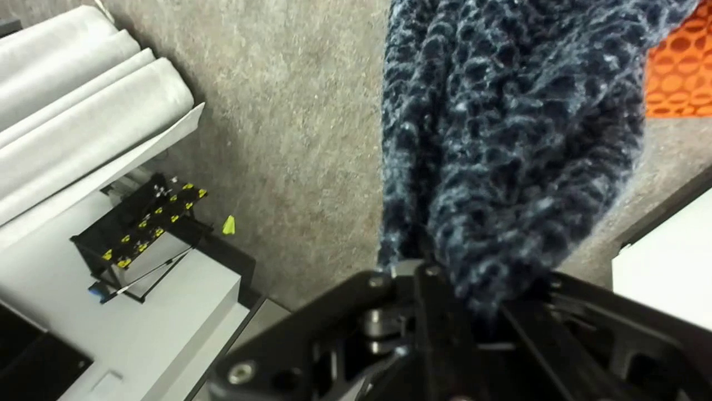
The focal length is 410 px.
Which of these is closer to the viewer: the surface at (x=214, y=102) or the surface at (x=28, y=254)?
the surface at (x=214, y=102)
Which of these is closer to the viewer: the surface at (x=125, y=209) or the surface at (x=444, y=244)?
the surface at (x=444, y=244)
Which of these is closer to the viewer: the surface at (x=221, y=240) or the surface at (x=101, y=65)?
the surface at (x=101, y=65)
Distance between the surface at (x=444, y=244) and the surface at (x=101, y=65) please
about 1.98 m
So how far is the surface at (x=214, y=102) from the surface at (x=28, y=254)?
about 1.46 m
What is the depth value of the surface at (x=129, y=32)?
about 1.86 m
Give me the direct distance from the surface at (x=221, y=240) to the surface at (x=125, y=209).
about 0.63 m
